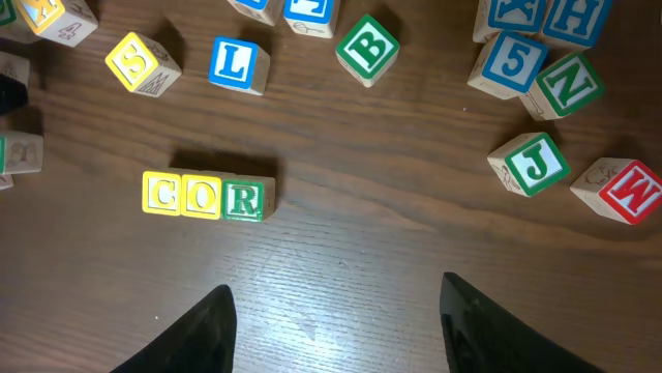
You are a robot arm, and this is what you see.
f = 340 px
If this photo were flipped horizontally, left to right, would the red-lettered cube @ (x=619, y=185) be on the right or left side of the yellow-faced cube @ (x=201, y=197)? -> left
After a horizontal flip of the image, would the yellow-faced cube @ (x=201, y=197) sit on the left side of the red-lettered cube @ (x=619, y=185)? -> no
